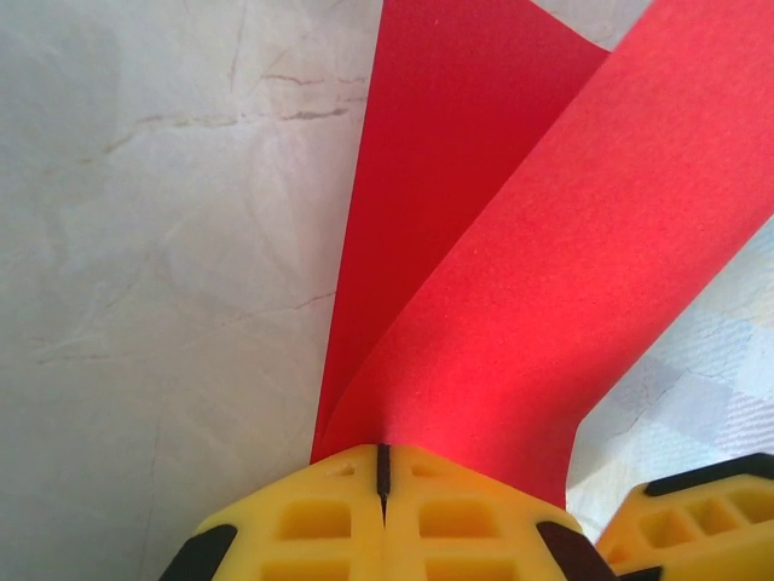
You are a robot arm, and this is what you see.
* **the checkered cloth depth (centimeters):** 24
